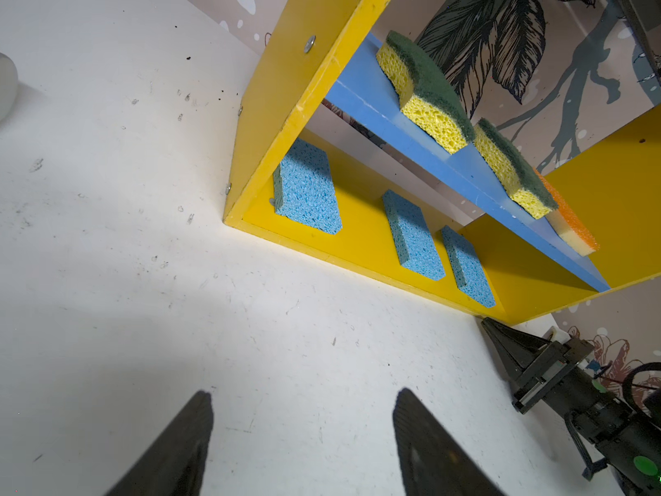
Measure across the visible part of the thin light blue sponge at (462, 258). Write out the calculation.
Physical size ≈ 13.2 cm
Edge pixels: (450, 228), (480, 303)
Apparent size = √((480 − 450)² + (303 − 228)²) = 81 px
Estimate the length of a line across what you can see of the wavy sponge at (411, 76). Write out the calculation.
Physical size ≈ 11.2 cm
Edge pixels: (386, 38), (460, 149)
Apparent size = √((460 − 386)² + (149 − 38)²) = 133 px
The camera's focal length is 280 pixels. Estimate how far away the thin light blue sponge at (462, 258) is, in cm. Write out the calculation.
Distance = focal length × physical size / apparent size = 280 × 13.2 / 81 = 45.6 cm
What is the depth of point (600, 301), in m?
0.656
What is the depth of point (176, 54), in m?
0.333
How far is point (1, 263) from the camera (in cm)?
14.8
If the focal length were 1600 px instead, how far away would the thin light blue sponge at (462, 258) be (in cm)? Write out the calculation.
Distance = focal length × physical size / apparent size = 1600 × 13.2 / 81 = 260.7 cm
